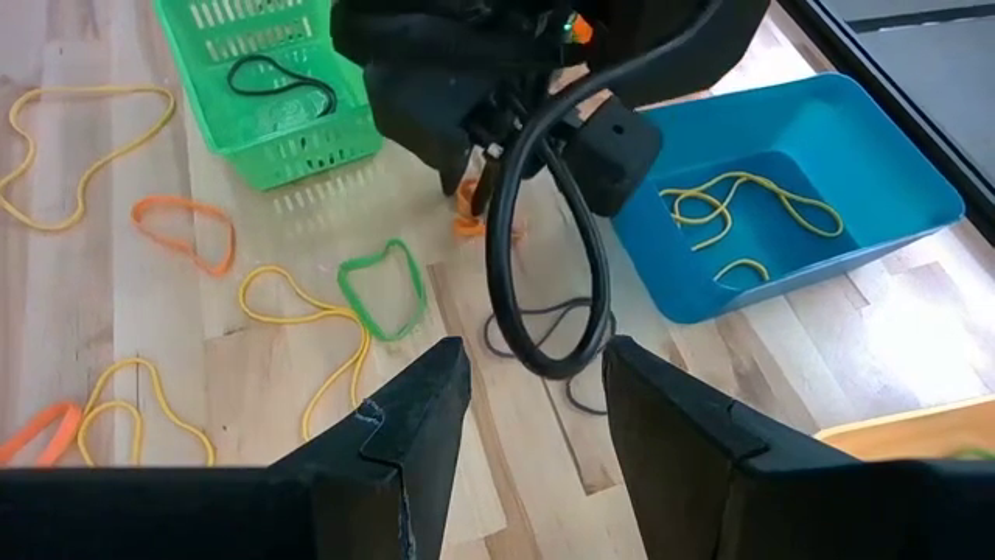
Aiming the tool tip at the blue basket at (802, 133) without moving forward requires 21.8cm to the right and 2.4cm up.
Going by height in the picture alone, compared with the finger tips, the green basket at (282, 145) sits higher.
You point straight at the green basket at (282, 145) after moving 13.5cm to the left and 2.3cm up.
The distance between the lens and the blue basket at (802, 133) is 37.3cm.
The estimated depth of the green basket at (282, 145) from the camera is 29.5cm.
